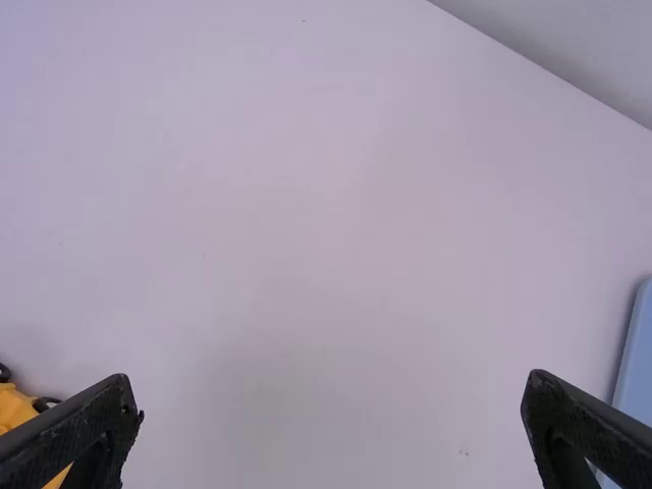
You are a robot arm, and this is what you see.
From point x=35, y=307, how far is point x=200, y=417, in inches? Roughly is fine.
5 inches.
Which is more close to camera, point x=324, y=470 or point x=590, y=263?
Point x=324, y=470.
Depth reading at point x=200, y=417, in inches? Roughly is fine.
10 inches.
